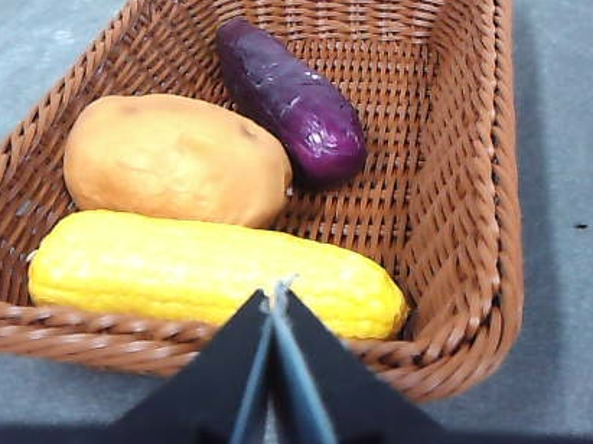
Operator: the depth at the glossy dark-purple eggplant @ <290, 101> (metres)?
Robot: 0.274 m.
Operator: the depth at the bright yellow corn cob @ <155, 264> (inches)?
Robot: 8.4 in.
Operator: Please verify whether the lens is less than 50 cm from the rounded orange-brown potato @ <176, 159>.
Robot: Yes.
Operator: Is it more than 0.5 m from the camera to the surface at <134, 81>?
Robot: No.
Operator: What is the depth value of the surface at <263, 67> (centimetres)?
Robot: 29.7 cm.
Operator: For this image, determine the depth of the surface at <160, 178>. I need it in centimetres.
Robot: 23.3 cm.
